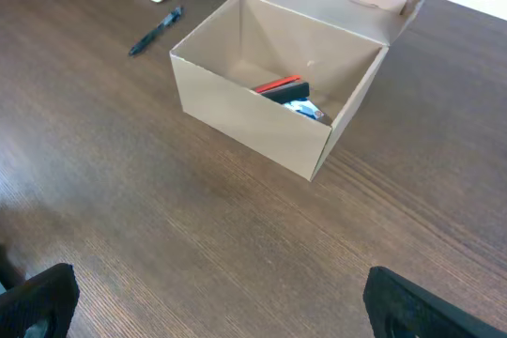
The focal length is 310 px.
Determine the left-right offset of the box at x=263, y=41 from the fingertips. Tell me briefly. From here, 5.4 centimetres to the right.
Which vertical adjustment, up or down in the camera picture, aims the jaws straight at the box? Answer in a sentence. That's a move up.
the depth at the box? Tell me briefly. Close to 41.2 centimetres.
